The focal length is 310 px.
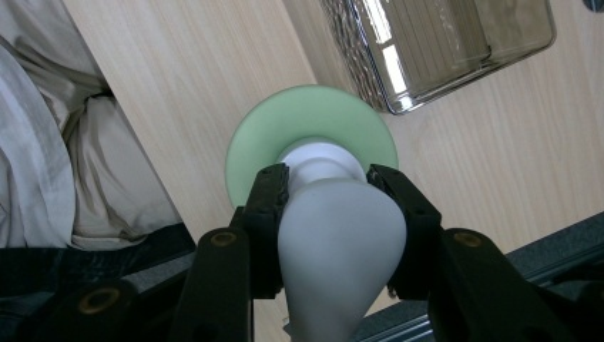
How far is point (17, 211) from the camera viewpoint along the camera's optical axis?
0.341 m

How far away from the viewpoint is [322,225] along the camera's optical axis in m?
0.076

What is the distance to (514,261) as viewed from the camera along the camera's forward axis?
114.7 cm

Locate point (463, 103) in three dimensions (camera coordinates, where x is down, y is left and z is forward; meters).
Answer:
(-0.076, -0.180, 0.340)

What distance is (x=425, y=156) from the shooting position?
348mm

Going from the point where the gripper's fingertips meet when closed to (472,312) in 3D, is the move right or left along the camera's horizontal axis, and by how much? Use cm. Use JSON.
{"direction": "right", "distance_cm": 2.1}

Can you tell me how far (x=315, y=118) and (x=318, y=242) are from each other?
0.332ft

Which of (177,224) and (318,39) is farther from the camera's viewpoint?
(177,224)

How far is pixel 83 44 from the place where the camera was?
0.342 meters

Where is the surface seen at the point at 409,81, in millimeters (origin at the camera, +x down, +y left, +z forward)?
(-97, -118, 333)

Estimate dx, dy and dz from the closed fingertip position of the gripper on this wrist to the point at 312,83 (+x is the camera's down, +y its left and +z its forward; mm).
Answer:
(-100, -3, 210)

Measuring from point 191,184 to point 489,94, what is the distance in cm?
34.2

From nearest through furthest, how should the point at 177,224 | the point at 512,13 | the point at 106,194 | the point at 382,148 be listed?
the point at 382,148 < the point at 512,13 < the point at 106,194 < the point at 177,224

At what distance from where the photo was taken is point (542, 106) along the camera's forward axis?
13.71 inches

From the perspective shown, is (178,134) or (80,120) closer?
(178,134)

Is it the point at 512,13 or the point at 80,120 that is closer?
the point at 512,13

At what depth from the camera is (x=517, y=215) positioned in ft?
1.219

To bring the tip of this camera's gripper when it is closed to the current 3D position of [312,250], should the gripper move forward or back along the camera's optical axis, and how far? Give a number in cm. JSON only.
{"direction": "back", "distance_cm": 3.6}

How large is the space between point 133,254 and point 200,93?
262mm

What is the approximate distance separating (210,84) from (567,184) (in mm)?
431

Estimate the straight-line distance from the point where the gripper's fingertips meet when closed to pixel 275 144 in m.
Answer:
0.065

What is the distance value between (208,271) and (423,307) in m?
1.252

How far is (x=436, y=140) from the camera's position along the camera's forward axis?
1.134 ft

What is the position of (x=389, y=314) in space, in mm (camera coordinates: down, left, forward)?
(520, -324, 1123)

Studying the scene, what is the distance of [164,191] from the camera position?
378mm

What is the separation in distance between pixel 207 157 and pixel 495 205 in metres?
0.338

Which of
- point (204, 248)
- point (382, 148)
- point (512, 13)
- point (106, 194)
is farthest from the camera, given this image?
point (106, 194)
